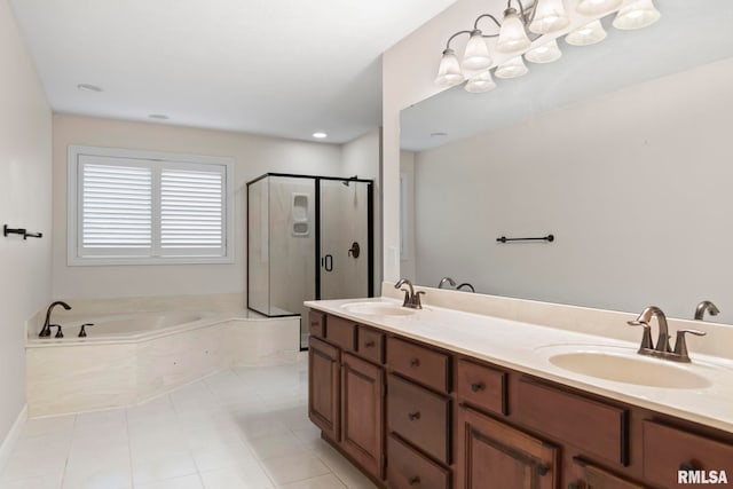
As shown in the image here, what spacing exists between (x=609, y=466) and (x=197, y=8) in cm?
282

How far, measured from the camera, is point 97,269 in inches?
191

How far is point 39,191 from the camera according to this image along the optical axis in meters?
3.83

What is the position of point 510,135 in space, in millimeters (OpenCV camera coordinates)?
(716, -542, 2377)

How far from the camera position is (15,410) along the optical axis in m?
2.91

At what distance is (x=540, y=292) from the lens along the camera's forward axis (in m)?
2.16

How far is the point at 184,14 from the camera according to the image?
8.89ft

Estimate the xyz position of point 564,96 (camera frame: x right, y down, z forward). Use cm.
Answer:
(86, -64, 207)

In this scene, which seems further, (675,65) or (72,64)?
(72,64)

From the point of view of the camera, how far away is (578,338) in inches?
71.2

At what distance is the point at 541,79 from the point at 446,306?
4.25 ft

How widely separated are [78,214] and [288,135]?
232 cm

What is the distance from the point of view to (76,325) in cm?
421

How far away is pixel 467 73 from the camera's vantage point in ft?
8.50

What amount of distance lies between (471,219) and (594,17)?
1123mm

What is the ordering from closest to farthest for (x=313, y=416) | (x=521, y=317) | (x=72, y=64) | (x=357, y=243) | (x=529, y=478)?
(x=529, y=478), (x=521, y=317), (x=313, y=416), (x=72, y=64), (x=357, y=243)

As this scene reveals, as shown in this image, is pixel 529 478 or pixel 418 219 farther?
pixel 418 219

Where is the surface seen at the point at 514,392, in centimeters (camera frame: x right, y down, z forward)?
(45, 45, 146)

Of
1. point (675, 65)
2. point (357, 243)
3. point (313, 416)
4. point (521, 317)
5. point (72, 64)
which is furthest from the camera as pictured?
point (357, 243)

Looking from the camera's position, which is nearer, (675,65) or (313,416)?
(675,65)

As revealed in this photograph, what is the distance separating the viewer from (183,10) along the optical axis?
2672 millimetres

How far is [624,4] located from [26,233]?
11.4 ft

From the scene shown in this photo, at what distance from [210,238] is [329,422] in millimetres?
3264
